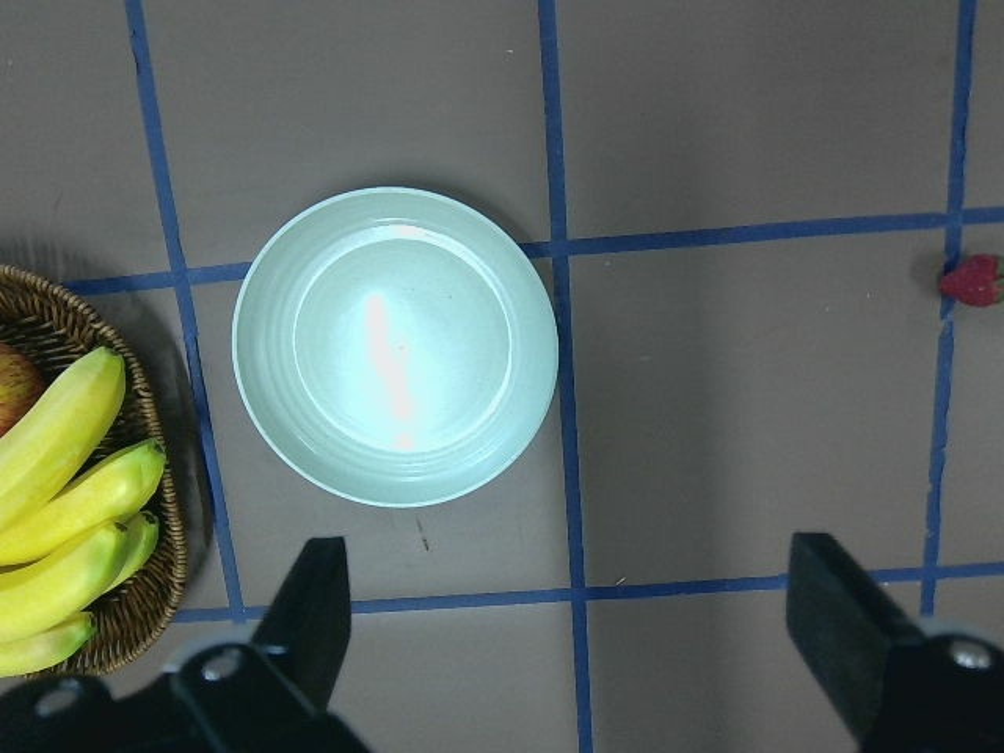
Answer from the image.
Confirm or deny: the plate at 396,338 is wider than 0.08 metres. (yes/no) yes
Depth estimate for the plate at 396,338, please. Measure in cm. 45.5 centimetres
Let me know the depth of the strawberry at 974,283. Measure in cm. 42.9 centimetres
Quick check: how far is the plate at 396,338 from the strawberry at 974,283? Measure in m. 0.346 metres
